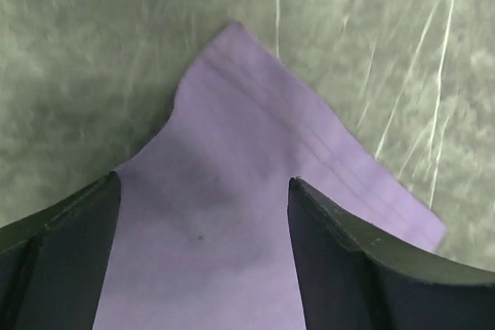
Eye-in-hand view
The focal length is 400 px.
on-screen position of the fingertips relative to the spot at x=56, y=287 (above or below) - above
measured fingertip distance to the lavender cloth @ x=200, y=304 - 7cm
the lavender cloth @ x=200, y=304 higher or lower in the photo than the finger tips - lower
